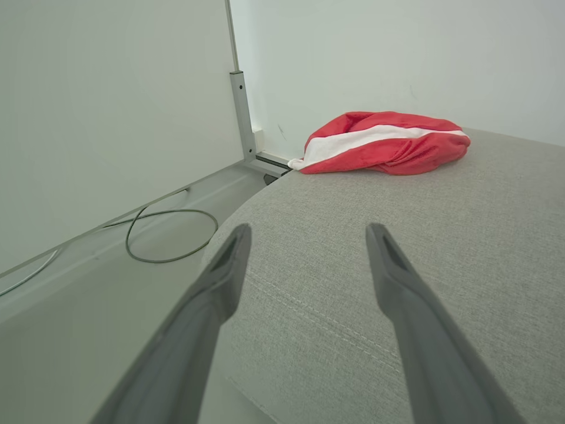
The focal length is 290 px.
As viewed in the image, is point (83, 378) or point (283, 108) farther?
point (283, 108)

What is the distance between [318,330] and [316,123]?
804 mm

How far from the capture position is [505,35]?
0.54m

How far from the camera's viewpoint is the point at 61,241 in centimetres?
70.9

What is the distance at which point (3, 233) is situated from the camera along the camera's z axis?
0.62m

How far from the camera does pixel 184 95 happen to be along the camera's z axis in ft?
2.76

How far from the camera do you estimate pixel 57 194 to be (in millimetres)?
677

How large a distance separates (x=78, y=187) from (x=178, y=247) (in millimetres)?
273

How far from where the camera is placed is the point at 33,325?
616 mm

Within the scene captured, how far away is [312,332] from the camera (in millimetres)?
239

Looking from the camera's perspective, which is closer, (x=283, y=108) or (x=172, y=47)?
(x=172, y=47)

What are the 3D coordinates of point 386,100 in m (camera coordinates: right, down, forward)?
(0.281, -0.301, 0.760)

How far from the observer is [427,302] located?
7.1 cm

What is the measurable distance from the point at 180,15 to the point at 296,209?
0.73 m

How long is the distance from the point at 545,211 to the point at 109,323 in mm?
759

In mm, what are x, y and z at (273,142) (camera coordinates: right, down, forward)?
(-31, -264, 1099)

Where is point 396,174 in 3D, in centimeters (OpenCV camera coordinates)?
(14.6, -4.9, 35.5)

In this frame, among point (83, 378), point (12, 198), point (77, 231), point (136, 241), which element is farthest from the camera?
point (136, 241)

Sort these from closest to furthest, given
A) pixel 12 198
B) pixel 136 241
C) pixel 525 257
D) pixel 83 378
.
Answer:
pixel 525 257 → pixel 83 378 → pixel 12 198 → pixel 136 241

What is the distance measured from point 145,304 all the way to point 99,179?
1.097ft

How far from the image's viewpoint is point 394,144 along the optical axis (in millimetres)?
351

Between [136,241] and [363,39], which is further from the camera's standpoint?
[136,241]

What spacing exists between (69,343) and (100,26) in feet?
2.22
